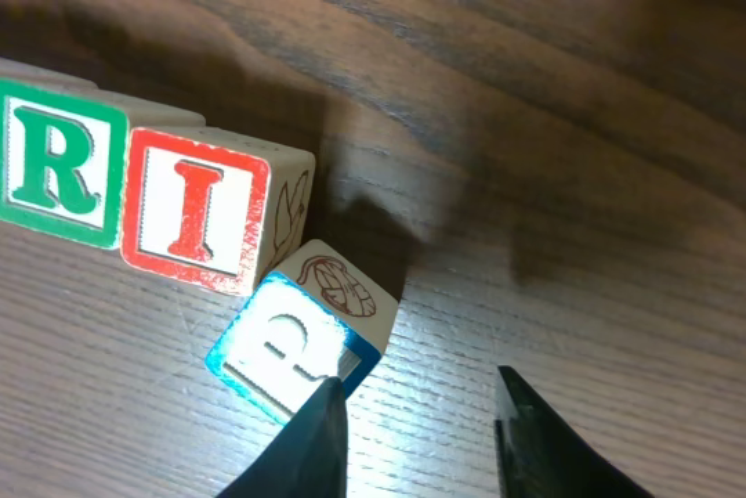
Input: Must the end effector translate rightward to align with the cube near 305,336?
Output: No.
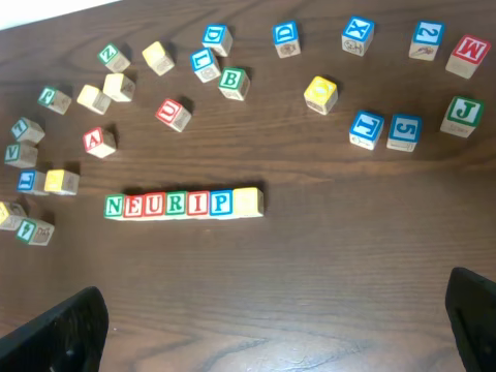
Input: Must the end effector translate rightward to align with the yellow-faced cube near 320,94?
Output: Yes.
